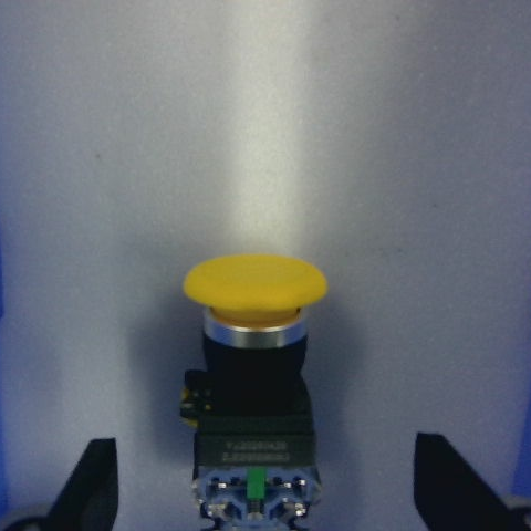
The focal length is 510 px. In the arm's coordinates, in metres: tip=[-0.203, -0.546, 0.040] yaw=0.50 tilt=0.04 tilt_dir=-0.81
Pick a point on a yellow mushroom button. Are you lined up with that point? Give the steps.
Yellow mushroom button: at (247, 288)
Going straight down, the gripper lands at: (263, 450)
Gap right in the image ≈ -0.005 m
Gap up in the image ≈ 0.054 m
Image right, in the arm's axes = (cos(yaw), sin(yaw)) = (cos(0.50), sin(0.50)) = (0.878, 0.479)
Image up, in the arm's axes = (-sin(yaw), cos(yaw)) = (-0.479, 0.878)
Move = gap right · image right + gap up · image up = -0.005 · (0.878, 0.479) + 0.054 · (-0.479, 0.878) = (-0.030, 0.045) m
New position = tip + move = (-0.203, -0.546) + (-0.030, 0.045) = (-0.233, -0.501) m
Distance to move = √((-0.030)² + 0.045²) = 0.054 m
Lined up (within 0.02 m)? 0.054 ≥ 0.02, so no
